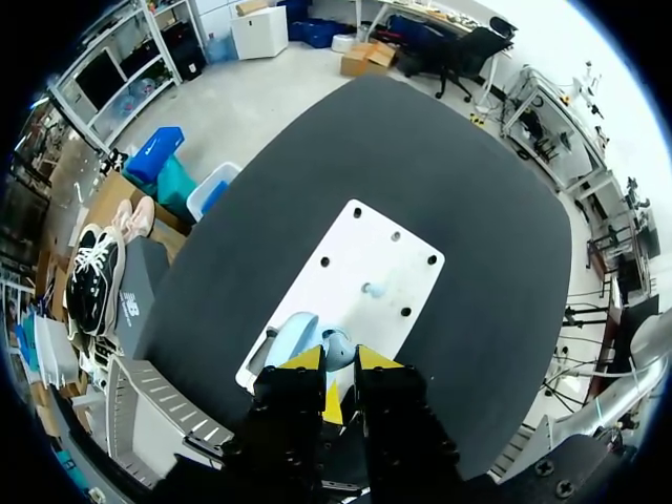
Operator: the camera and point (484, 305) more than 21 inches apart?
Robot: No
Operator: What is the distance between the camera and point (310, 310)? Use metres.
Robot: 0.267 metres
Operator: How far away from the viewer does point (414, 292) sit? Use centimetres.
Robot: 27.9 centimetres
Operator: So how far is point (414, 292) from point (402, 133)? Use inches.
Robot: 11.3 inches
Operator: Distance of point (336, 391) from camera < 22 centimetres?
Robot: Yes
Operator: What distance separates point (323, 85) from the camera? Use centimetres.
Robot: 138.6 centimetres
